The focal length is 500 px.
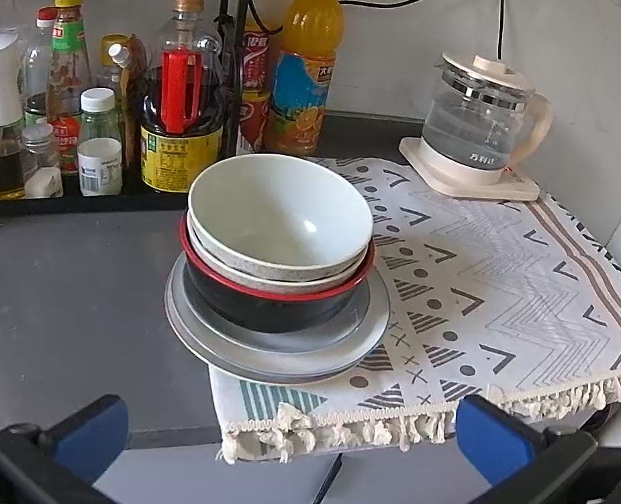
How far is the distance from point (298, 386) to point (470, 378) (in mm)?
182

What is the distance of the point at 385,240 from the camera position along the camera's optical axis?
63.8 centimetres

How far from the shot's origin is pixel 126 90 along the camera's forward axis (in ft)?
1.82

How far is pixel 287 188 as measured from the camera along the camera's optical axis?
480 mm

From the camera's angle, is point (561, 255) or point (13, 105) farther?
point (561, 255)

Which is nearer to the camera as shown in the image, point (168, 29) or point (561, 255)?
point (168, 29)

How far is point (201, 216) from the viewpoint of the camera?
42.0 cm

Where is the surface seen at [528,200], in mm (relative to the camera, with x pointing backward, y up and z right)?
(-803, 92, 375)

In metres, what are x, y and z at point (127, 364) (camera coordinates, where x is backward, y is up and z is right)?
(-0.425, -0.101, -0.166)

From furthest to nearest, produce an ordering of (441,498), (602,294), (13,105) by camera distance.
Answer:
(441,498)
(602,294)
(13,105)

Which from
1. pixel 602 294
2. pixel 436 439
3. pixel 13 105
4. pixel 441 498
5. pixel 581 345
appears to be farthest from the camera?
pixel 441 498

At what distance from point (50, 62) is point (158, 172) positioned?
0.651 ft

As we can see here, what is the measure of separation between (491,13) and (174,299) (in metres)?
0.72

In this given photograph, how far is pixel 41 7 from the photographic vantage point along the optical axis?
1.845 feet

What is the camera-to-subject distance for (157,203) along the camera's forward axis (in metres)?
0.60

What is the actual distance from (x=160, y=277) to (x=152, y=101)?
20.8 centimetres

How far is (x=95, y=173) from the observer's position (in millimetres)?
560

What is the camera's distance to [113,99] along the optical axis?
0.54 m

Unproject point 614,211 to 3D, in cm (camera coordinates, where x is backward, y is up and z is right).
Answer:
(-123.8, 12.5, 86.8)

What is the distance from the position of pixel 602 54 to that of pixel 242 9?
0.81 meters

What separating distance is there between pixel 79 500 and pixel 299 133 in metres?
0.70

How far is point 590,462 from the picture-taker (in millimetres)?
80
